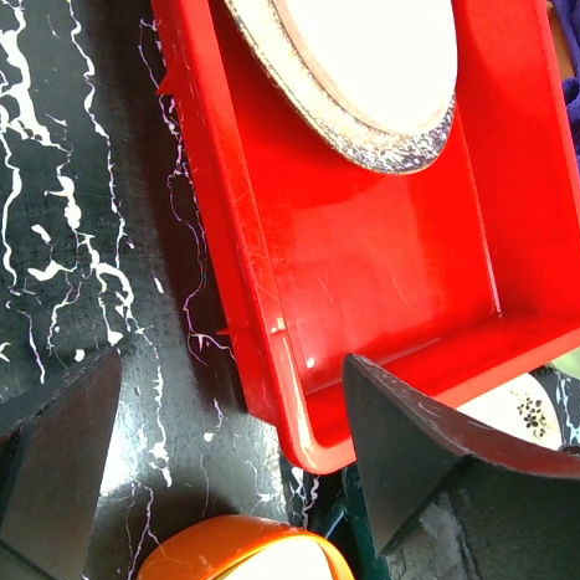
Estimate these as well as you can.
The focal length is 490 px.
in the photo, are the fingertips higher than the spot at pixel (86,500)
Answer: Yes.
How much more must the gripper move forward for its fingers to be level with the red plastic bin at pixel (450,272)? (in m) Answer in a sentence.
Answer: Counting only the direction the gripper points, the red plastic bin at pixel (450,272) is ahead of the jaw tips by 0.192 m.
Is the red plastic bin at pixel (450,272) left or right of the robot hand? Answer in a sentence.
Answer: Relative to the end effector, the red plastic bin at pixel (450,272) falls on the right.
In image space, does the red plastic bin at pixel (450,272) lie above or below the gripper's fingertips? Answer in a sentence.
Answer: The red plastic bin at pixel (450,272) appears above the gripper's fingertips in the photo.
